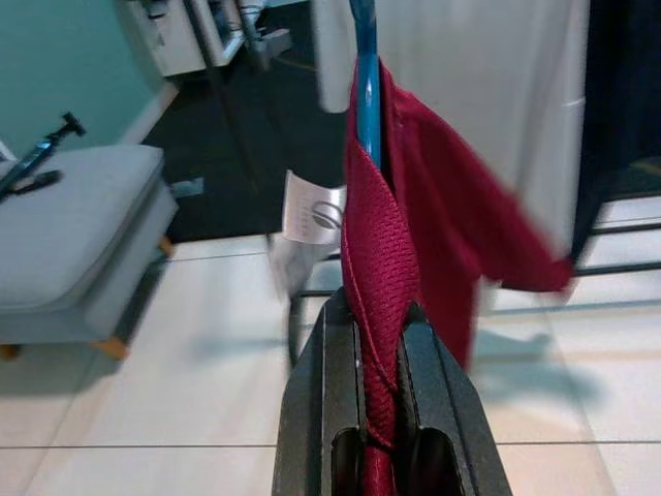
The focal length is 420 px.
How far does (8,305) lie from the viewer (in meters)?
0.807

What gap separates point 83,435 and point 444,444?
1.054 meters

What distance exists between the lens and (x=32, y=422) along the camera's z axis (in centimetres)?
92.4

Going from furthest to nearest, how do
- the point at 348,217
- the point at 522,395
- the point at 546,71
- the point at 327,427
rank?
the point at 522,395 > the point at 546,71 > the point at 348,217 > the point at 327,427

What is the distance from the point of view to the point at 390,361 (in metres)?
0.073

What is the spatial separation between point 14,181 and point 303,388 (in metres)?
1.202

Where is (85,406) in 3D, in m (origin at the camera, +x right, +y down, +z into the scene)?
(-0.549, 0.367, 0.931)

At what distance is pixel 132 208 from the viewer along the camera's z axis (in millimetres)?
1004

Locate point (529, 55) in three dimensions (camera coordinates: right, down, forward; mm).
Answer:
(237, -224, 498)

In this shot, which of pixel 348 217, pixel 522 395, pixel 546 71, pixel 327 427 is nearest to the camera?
pixel 327 427

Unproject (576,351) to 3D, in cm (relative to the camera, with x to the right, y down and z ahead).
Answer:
(50.4, 22.4, 85.3)

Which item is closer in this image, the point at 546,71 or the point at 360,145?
the point at 360,145

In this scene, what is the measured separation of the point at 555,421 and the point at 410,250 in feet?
2.818

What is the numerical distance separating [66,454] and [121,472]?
0.142 metres

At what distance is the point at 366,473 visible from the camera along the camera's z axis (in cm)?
6.8

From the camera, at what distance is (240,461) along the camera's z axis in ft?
2.611

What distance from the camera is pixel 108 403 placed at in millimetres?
929

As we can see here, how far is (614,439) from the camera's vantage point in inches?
28.77

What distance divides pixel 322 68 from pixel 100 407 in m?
0.855

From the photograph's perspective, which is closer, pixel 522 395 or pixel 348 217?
pixel 348 217

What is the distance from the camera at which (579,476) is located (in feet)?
2.297

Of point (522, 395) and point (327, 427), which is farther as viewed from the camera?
point (522, 395)
